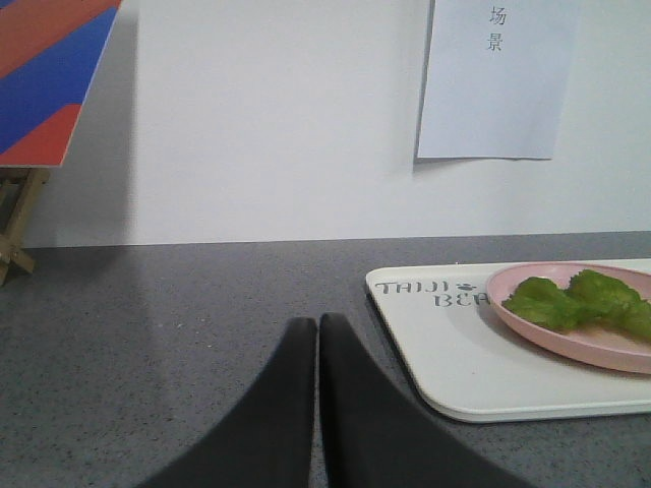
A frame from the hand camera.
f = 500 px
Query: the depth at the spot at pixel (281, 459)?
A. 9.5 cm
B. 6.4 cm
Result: B. 6.4 cm
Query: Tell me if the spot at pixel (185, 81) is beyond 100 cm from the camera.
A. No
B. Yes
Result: A. No
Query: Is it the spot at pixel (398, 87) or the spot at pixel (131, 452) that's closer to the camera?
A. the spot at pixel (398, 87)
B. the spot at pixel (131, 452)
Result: B. the spot at pixel (131, 452)
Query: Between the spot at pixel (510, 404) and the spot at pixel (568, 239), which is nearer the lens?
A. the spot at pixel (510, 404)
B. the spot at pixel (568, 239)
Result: A. the spot at pixel (510, 404)
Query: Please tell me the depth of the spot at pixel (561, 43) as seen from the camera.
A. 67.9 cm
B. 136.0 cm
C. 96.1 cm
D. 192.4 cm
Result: A. 67.9 cm
